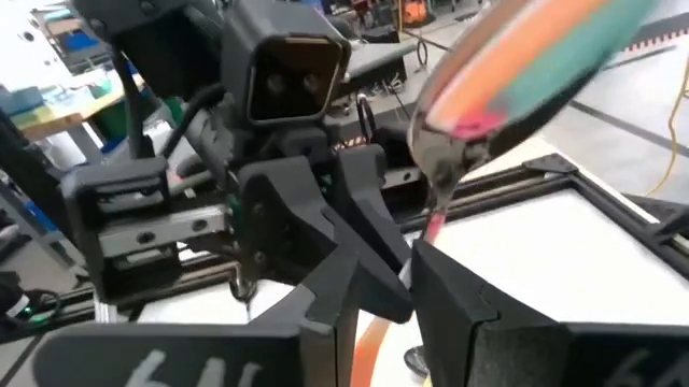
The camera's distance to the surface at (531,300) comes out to 0.4 m.
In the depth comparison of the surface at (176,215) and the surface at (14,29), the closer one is the surface at (176,215).
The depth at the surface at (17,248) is 2.8 m.
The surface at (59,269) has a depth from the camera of 2.3 m.
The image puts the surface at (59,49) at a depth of 3.7 m.
